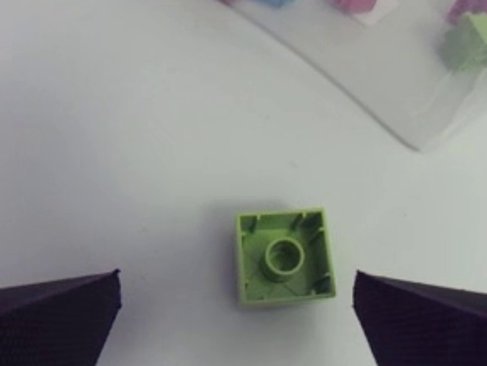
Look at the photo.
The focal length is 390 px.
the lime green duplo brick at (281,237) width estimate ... 0.032 meters
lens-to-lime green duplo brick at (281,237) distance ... 0.128 meters
